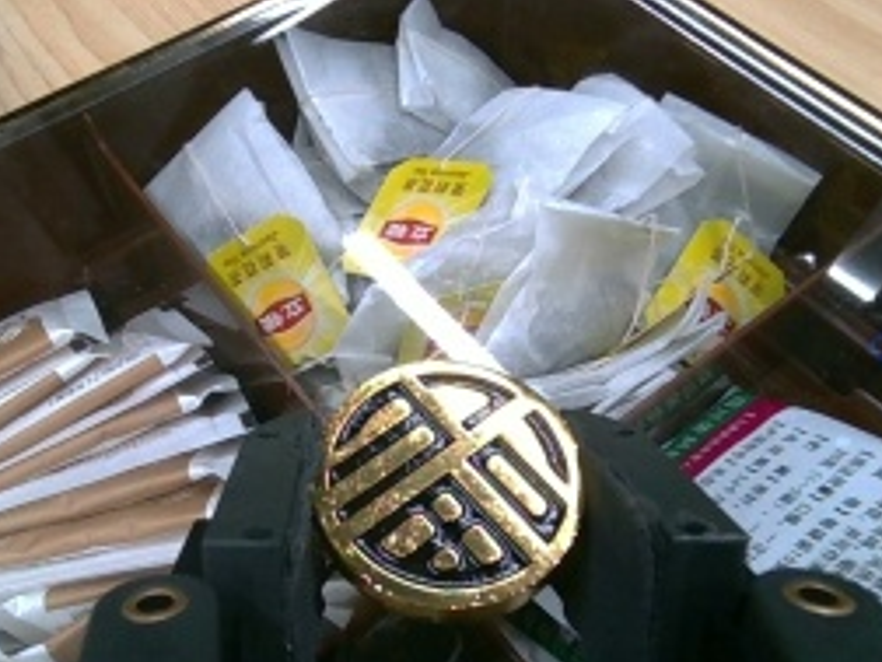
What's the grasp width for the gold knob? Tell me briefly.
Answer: It measures about 2.9 cm.
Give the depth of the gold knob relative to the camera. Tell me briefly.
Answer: It's about 8.7 cm away.
